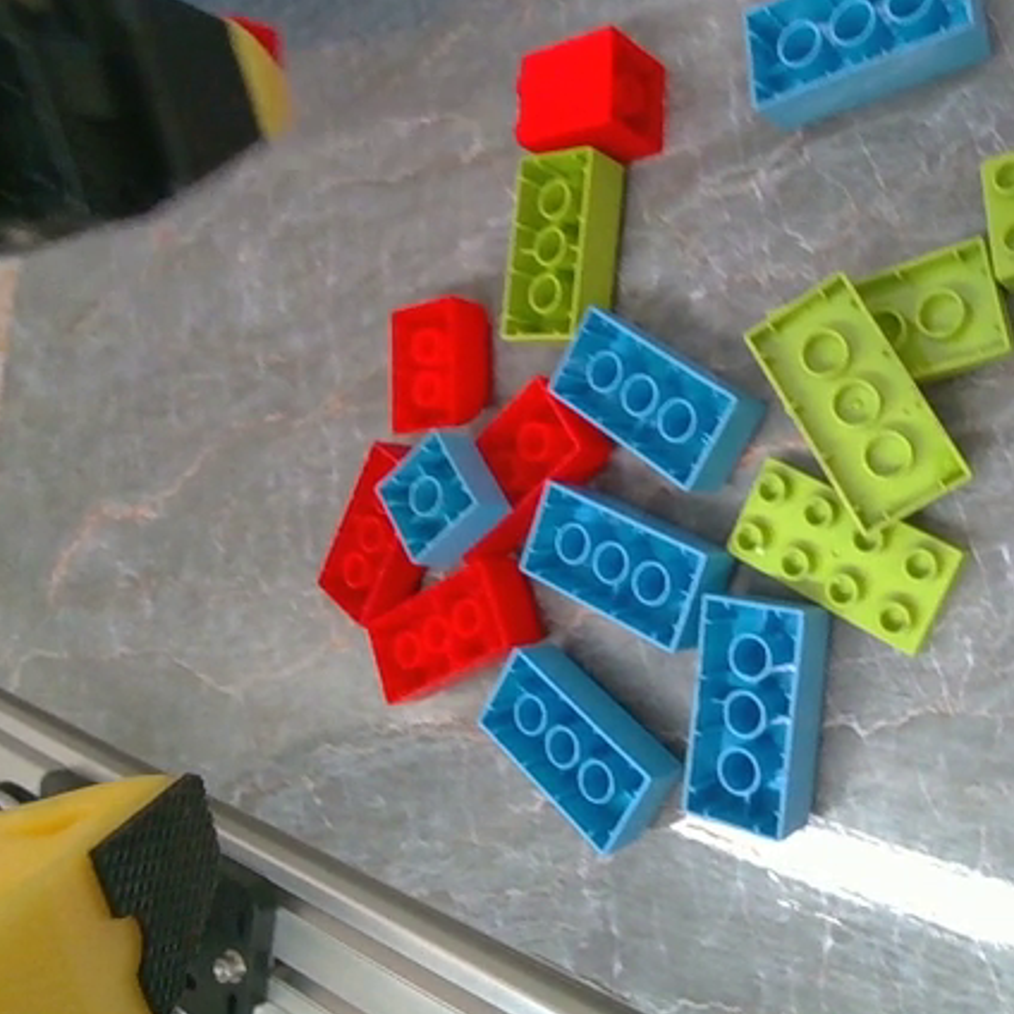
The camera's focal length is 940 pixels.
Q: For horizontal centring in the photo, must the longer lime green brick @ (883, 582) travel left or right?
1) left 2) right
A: 1)
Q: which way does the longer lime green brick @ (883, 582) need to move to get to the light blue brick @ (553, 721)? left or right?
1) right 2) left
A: 2)
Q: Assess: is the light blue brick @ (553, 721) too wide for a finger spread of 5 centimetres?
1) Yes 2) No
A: 2)
